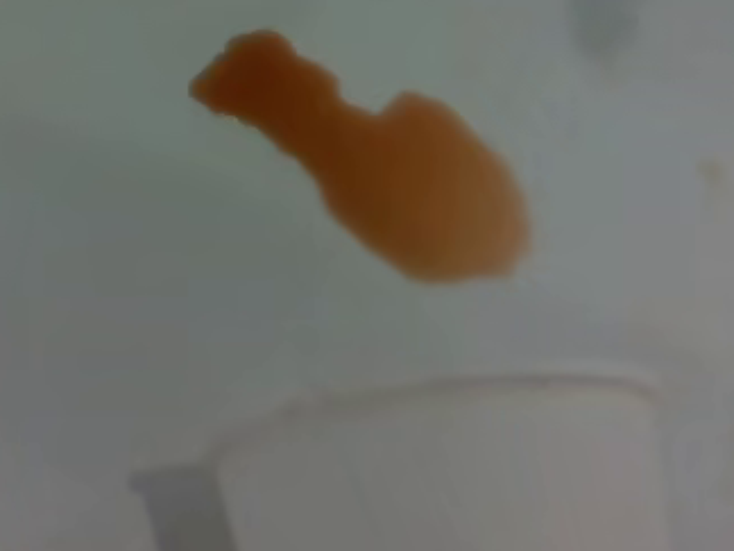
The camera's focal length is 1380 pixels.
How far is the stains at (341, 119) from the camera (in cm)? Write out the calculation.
Actual size ≈ 8.0 cm
Edge pixels: (243, 34), (511, 267)
Size in the image = √((511 - 243)² + (267 - 34)²) = 355 px
Distance from the camera = focal length · actual size / size in the image = 1380 · 8.0 / 355 = 31.1 cm
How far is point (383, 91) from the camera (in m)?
0.317
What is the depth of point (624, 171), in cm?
31.5
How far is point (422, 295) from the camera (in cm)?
28.9
